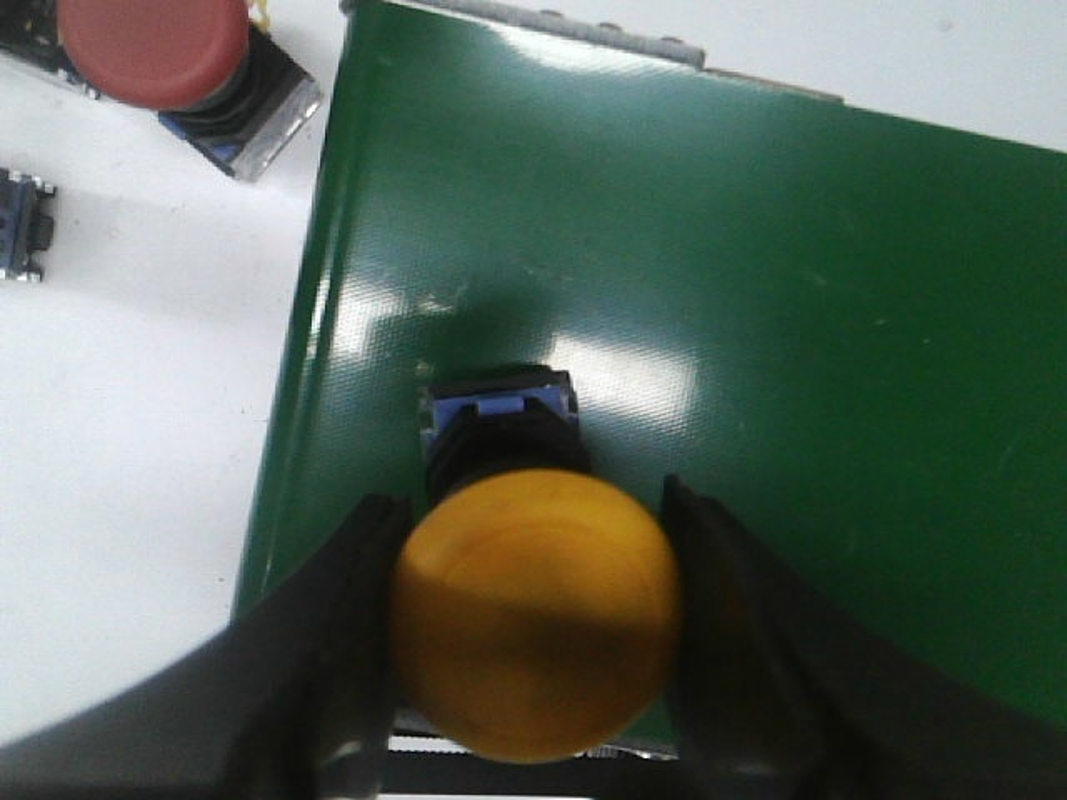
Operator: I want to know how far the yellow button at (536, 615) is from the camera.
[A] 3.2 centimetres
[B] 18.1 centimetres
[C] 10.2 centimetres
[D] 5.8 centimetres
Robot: C
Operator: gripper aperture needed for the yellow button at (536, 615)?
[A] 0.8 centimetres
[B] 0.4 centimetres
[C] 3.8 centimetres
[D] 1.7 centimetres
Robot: C
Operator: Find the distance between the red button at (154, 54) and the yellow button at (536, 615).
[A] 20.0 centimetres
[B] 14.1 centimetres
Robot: B
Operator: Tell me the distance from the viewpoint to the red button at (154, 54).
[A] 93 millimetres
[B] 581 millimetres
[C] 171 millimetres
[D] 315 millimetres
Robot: C
